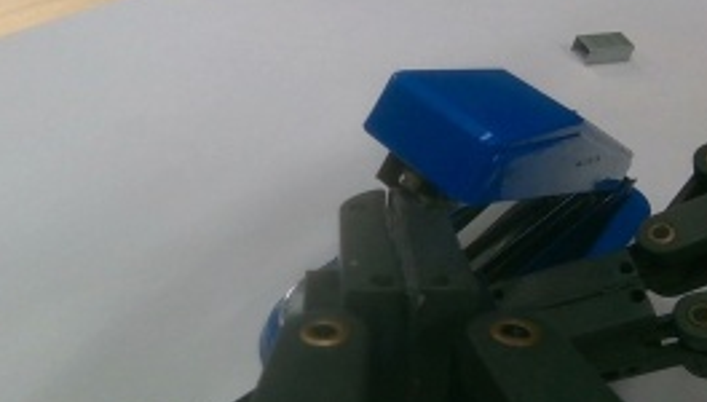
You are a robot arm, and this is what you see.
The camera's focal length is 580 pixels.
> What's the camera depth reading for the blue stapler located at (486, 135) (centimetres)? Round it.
roughly 9 centimetres
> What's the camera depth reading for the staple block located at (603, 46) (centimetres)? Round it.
roughly 27 centimetres
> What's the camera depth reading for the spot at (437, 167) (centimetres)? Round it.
roughly 10 centimetres
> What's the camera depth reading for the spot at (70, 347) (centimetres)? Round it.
roughly 15 centimetres
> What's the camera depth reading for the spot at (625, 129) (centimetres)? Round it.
roughly 24 centimetres
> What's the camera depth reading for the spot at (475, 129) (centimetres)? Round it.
roughly 9 centimetres
